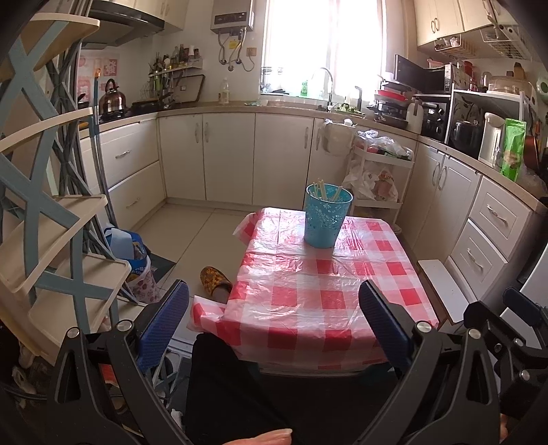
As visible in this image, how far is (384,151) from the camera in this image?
38.79 inches

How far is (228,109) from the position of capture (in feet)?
3.941

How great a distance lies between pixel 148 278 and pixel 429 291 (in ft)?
3.816

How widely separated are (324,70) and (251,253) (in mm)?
1712

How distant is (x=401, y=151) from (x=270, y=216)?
83.8 cm

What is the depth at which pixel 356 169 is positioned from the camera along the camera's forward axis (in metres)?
1.124

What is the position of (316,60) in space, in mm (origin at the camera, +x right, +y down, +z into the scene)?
(388, -1436, 1427)

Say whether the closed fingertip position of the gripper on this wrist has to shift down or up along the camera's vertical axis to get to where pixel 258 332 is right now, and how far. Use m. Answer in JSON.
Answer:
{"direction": "down", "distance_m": 0.177}

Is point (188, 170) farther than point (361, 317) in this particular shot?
Yes

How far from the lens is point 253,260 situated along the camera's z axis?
0.538m

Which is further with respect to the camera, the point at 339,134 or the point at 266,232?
the point at 339,134

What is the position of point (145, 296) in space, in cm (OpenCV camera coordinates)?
(-50.7, 29.7, 69.4)

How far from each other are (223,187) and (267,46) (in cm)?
133.5

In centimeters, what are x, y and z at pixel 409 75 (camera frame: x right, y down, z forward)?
(110.3, -118.1, 110.5)

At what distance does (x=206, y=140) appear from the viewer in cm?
132.5

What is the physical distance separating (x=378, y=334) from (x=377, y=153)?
112.1 centimetres

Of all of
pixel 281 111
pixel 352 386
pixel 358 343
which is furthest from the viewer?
pixel 281 111

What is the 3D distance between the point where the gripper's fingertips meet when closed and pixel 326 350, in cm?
33.9

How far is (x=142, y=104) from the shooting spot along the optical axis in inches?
50.12

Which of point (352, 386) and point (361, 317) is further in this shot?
point (352, 386)

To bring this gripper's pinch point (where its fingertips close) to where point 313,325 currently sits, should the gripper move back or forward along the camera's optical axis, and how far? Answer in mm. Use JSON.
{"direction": "forward", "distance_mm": 249}

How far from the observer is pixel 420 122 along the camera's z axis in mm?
1129

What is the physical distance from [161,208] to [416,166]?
1.949 meters

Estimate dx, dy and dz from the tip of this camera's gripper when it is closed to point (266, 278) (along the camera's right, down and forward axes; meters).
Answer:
(-0.013, 0.098, 0.358)

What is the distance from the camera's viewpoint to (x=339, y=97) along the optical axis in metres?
1.575

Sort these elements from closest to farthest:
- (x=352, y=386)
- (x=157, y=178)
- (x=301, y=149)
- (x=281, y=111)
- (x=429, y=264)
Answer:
(x=352, y=386) → (x=429, y=264) → (x=281, y=111) → (x=301, y=149) → (x=157, y=178)

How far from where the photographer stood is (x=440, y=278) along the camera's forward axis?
0.700 meters
